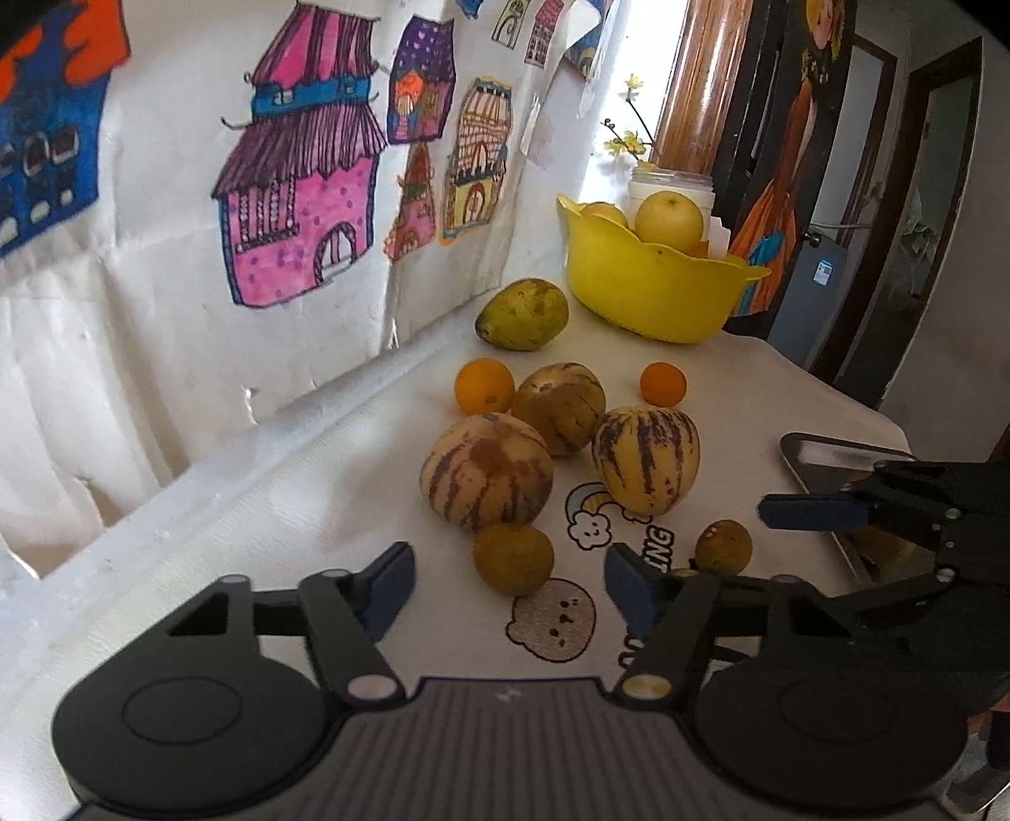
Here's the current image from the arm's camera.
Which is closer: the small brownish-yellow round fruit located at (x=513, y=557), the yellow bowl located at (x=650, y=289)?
small brownish-yellow round fruit

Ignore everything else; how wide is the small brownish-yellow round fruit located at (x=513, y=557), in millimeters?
29

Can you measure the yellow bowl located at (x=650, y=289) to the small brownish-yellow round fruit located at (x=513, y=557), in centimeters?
29.2

